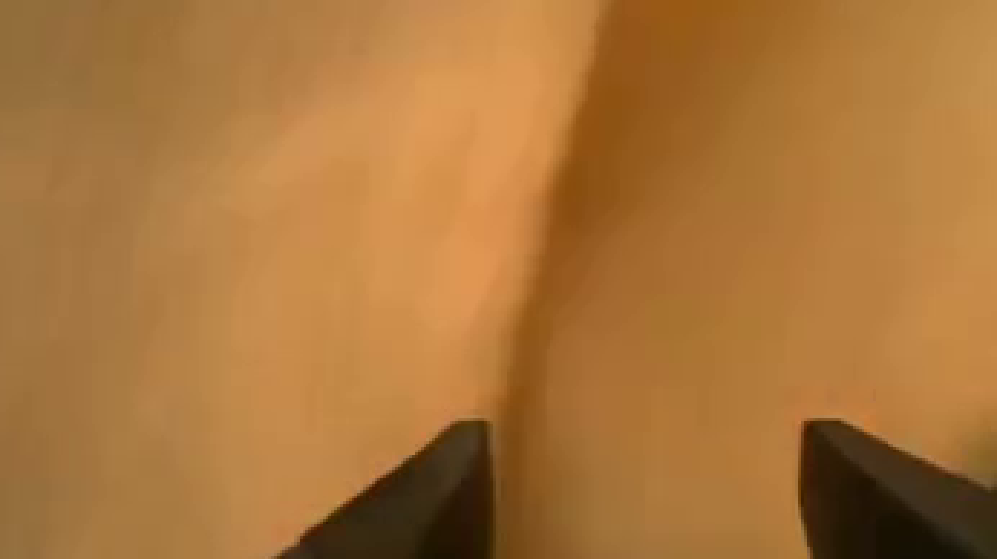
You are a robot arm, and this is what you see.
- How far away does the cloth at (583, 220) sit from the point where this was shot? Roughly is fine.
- Around 16cm
